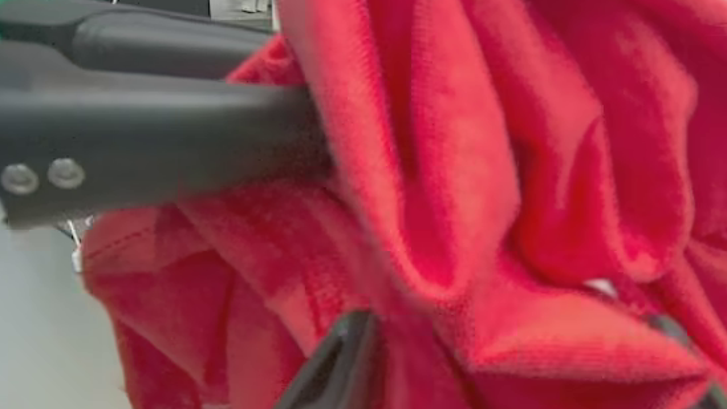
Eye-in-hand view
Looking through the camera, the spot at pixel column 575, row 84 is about 0.094 m away.
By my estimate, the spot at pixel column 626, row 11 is 0.091 m from the camera.
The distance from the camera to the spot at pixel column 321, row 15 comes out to 0.090 m.
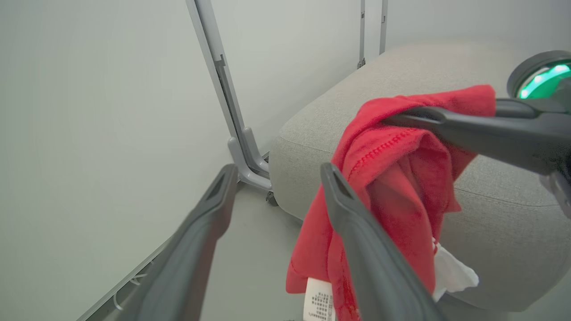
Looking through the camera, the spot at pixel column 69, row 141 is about 0.422 m away.
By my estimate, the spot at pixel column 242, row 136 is 0.810 m from the camera.
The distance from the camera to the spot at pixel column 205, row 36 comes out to 0.609 m.
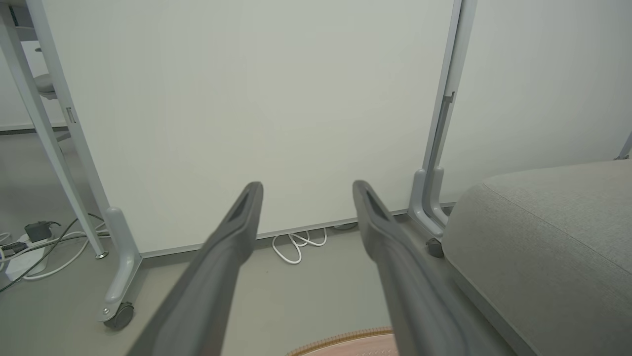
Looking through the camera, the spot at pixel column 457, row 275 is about 0.619 m away.
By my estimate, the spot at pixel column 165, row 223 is 0.693 m from the camera.
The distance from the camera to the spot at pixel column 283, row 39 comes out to 0.578 m.
